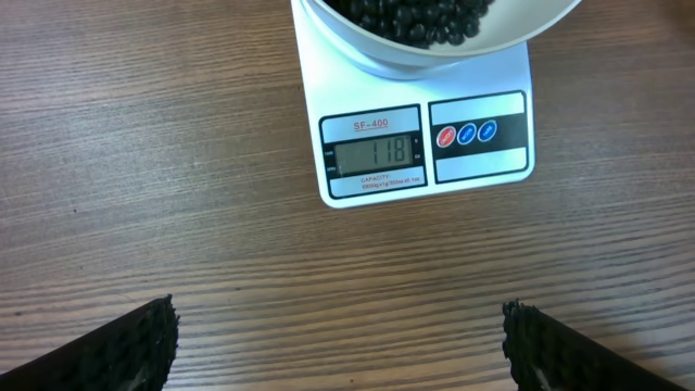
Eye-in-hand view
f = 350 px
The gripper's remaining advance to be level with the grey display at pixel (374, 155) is 15.4 cm.
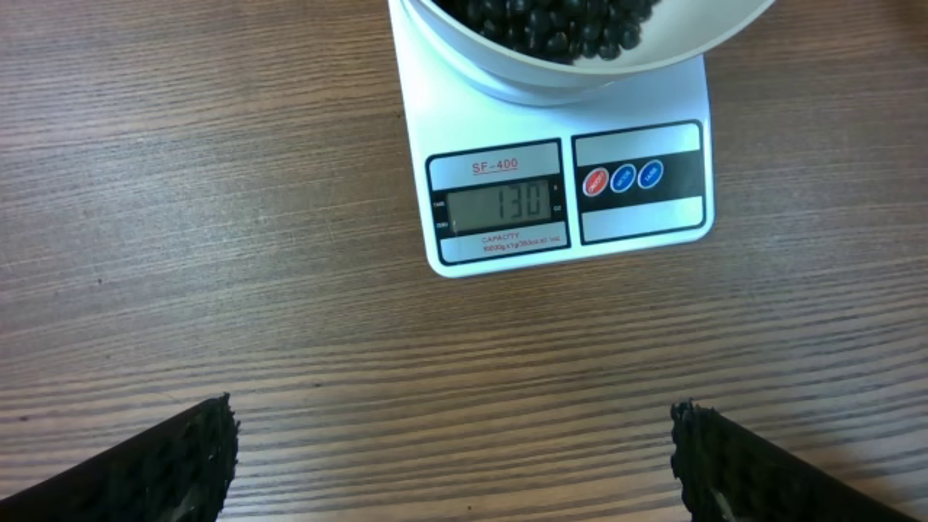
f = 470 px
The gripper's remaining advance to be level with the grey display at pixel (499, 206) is 15.4 cm.
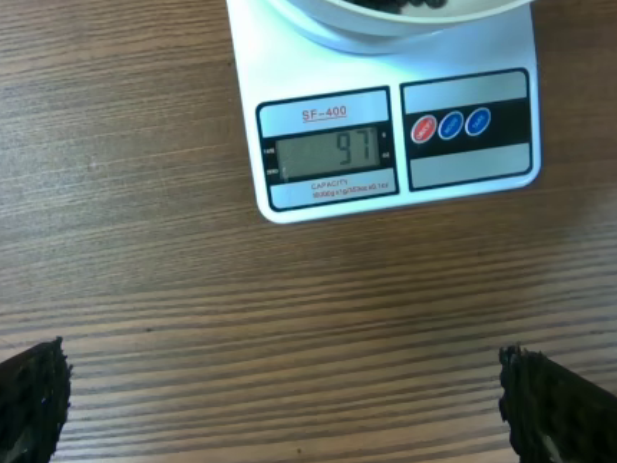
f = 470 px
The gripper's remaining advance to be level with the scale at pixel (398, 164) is 15.6 cm.
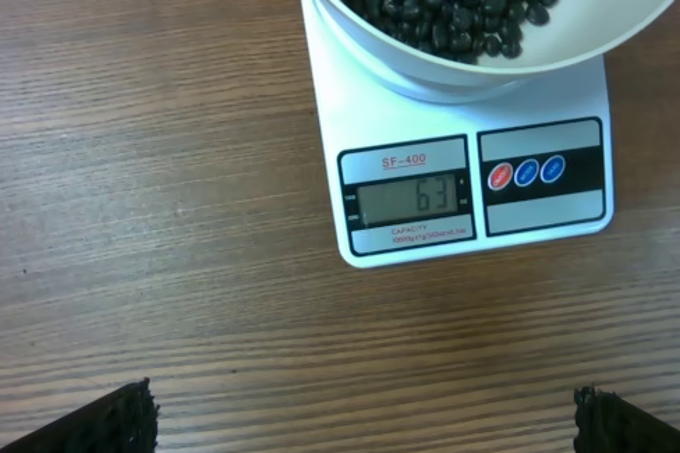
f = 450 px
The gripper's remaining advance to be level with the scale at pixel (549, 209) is 15.9 cm.
